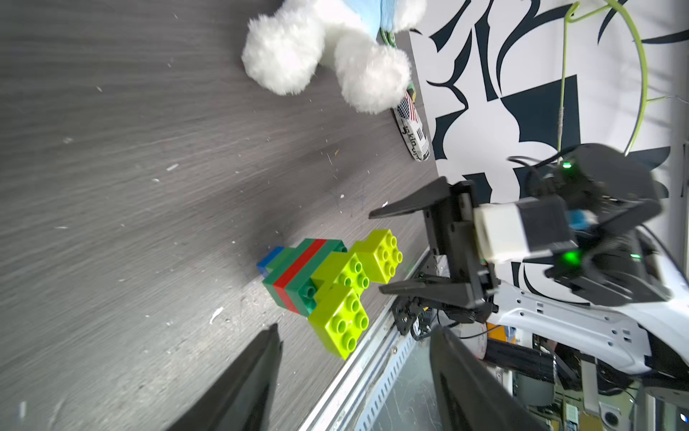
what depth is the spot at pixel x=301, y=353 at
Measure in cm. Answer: 30.4
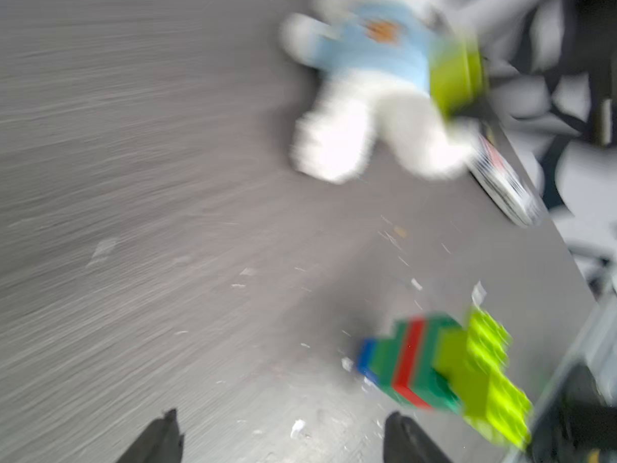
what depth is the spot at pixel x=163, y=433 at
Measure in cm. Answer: 8.6
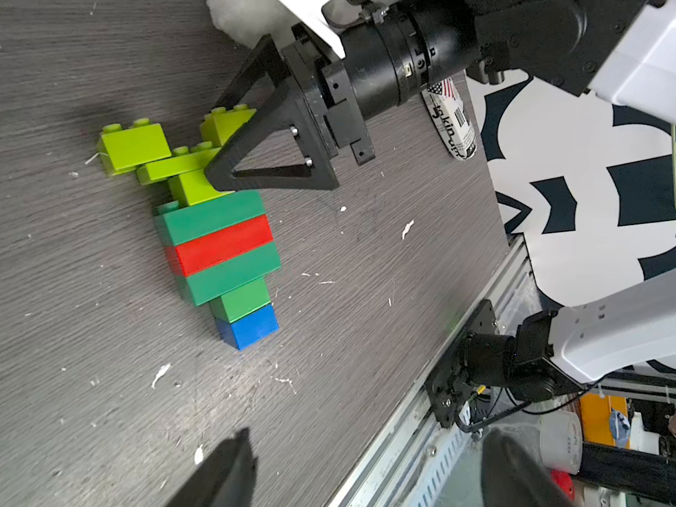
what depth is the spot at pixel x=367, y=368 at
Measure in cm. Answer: 40.9
